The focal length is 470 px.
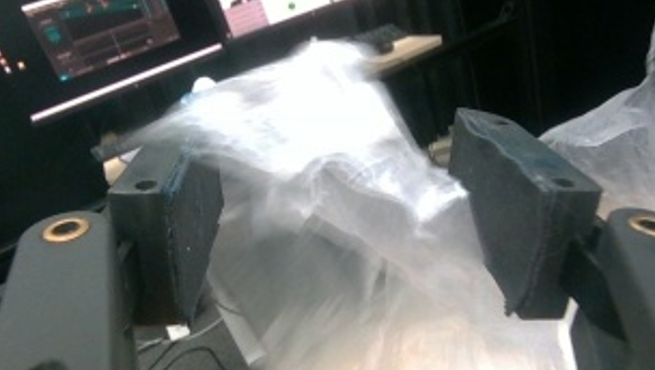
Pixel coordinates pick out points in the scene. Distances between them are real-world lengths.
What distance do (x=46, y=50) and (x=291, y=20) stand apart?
28.76 inches

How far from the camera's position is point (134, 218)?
0.079m

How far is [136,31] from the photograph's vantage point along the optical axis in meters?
1.354

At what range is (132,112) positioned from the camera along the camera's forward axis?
147.3 cm

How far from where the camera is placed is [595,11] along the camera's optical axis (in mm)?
1252

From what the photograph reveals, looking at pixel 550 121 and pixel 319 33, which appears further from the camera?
pixel 319 33

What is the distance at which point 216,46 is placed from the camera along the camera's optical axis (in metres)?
1.475

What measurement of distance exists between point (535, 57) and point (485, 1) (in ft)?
0.684

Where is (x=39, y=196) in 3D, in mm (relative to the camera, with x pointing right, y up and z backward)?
(-1011, -42, -1599)

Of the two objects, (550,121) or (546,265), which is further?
(550,121)

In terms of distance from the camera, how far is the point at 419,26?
1554 millimetres

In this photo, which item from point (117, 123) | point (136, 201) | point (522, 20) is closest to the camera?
point (136, 201)

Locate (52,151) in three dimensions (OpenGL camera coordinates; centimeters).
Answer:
(-93.9, 11.4, -155.6)

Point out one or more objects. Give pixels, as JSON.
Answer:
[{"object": "blurred bag film", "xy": [328, 134]}]

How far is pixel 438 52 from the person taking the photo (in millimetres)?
1248

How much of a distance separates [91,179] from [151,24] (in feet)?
2.010

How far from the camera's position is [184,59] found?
1437 millimetres

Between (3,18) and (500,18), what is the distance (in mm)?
1344
